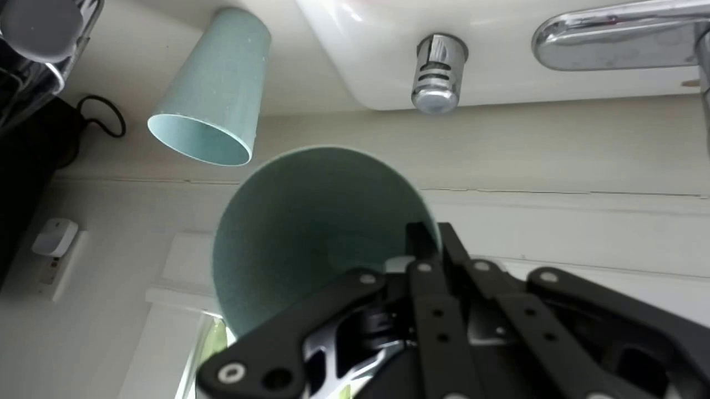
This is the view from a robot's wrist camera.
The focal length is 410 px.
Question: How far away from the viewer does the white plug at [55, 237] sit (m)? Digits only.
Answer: 0.645

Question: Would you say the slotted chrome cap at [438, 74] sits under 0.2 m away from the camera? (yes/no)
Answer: no

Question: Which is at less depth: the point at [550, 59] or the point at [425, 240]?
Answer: point at [425, 240]

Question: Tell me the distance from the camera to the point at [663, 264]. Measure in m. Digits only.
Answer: 0.342

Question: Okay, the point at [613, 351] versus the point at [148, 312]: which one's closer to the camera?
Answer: point at [613, 351]

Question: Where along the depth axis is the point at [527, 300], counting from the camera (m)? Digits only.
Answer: 0.102

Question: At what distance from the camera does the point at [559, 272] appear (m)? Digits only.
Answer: 0.122

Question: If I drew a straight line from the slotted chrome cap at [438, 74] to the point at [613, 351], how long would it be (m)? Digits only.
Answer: 0.274

